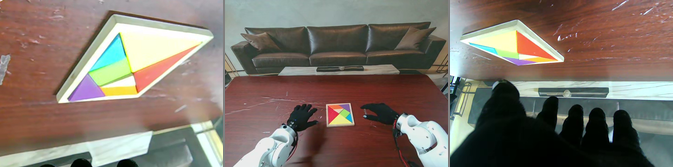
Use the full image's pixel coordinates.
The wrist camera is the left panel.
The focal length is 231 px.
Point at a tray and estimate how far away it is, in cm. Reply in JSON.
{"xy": [88, 62], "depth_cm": 26.8}
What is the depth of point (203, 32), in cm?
28.6
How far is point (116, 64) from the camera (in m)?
0.299
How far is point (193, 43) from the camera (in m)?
0.301
